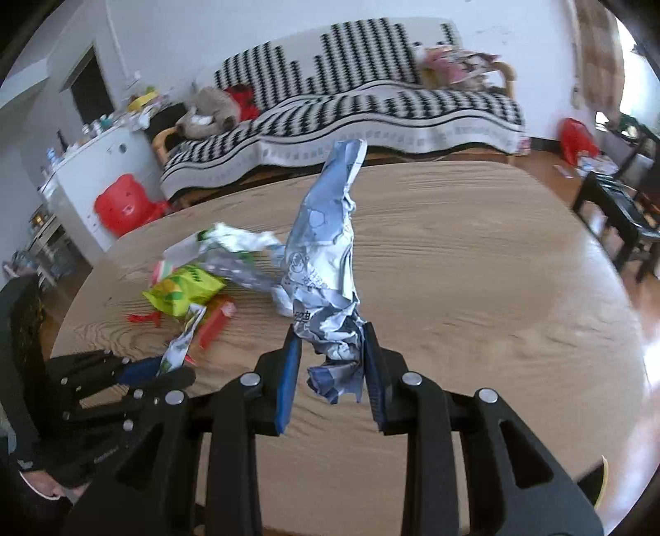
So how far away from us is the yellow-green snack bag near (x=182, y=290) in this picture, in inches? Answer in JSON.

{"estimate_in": 9}

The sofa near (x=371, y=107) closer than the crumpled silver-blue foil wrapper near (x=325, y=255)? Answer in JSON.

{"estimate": false}

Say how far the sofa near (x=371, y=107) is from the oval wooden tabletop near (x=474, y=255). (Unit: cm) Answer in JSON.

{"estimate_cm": 76}

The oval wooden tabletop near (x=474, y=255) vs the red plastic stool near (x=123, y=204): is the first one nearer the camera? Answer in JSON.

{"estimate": true}

